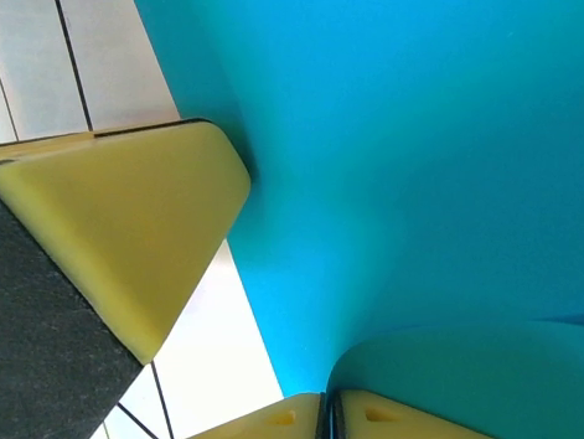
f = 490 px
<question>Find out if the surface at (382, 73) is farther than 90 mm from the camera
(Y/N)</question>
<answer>N</answer>
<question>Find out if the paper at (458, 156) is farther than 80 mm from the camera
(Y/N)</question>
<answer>N</answer>
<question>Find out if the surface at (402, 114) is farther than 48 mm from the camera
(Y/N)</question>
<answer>Y</answer>
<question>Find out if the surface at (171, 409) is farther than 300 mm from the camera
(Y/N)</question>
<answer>N</answer>
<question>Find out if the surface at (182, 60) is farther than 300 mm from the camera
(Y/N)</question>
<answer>N</answer>
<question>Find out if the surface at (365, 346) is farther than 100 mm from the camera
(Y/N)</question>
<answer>N</answer>
